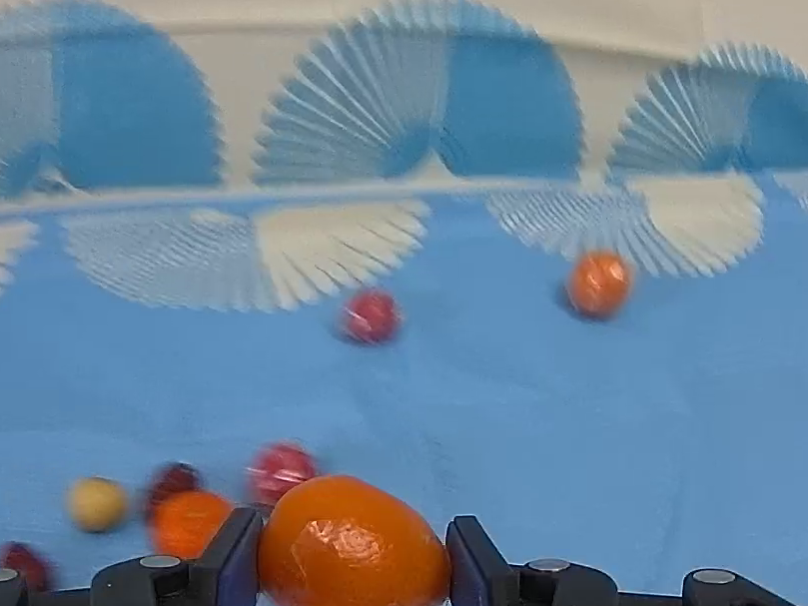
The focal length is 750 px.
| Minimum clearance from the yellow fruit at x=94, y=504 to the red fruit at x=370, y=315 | 166 millimeters |
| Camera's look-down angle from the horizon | 35 deg |
